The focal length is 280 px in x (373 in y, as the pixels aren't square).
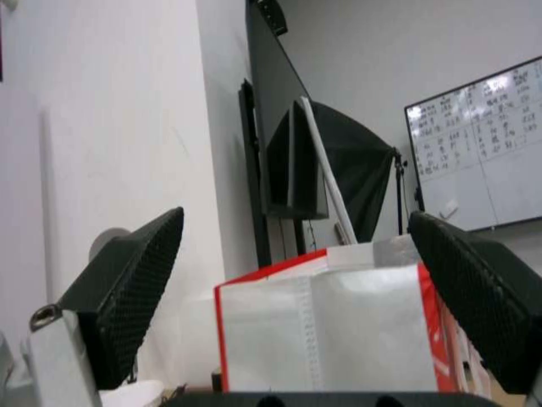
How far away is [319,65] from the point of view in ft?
9.47

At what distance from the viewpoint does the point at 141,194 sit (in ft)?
3.51

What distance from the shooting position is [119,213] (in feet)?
3.63

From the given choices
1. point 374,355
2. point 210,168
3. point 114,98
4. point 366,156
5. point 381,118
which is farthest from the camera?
point 381,118

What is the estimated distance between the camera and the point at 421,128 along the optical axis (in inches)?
90.65

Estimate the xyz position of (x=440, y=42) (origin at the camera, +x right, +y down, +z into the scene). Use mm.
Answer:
(1540, -1105, 2438)

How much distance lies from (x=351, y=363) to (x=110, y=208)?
1.18 meters

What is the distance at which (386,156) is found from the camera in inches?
54.11

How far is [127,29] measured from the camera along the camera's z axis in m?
1.14

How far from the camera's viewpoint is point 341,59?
2797 millimetres

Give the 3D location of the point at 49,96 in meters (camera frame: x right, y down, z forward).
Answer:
(-1.060, -0.391, 1.308)

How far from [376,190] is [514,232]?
191.6 cm

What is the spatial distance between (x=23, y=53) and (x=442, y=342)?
195.4 centimetres

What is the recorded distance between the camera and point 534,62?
6.626 ft

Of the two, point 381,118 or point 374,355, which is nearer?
point 374,355

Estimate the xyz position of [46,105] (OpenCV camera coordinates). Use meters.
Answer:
(-1.082, -0.363, 1.316)

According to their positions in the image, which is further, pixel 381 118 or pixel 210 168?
pixel 381 118

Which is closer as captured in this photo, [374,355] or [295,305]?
[374,355]

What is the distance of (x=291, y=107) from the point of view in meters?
1.16

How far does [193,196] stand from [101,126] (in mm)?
540

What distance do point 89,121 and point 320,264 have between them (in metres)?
1.19

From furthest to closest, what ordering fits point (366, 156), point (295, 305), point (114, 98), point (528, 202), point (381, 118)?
1. point (381, 118)
2. point (528, 202)
3. point (366, 156)
4. point (114, 98)
5. point (295, 305)

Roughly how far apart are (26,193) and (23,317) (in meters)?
0.40
